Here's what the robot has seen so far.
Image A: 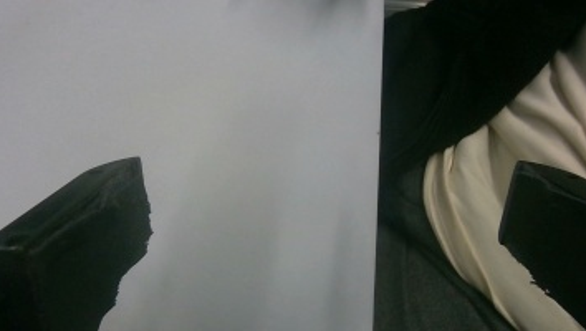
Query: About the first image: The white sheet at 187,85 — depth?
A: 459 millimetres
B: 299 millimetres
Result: B
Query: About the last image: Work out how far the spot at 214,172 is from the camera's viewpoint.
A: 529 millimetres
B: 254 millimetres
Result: B
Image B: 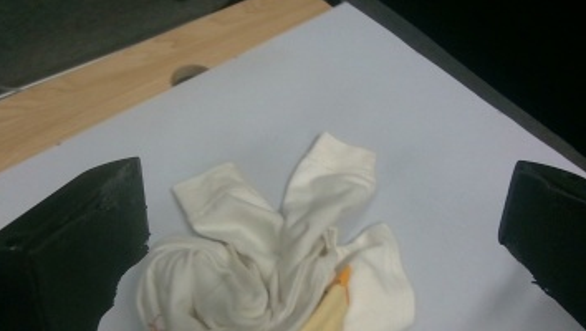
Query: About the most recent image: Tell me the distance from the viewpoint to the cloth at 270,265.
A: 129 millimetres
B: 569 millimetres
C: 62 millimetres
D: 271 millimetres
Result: D
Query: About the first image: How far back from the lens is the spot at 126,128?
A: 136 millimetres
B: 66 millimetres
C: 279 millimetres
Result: C
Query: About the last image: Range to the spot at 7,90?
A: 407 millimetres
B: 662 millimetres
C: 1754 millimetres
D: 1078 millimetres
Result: D
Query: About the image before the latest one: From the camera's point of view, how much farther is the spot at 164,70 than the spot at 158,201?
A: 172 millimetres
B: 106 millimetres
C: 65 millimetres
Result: C
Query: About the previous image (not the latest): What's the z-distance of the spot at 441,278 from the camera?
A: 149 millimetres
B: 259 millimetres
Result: B
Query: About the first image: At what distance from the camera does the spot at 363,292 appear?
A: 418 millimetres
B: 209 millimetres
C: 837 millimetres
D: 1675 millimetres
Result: B
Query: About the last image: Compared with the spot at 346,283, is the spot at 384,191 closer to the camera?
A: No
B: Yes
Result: A
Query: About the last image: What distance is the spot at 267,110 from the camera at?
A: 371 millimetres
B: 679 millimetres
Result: A
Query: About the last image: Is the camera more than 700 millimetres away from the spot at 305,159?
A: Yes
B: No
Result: B
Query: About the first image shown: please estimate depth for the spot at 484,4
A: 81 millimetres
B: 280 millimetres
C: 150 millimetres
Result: B
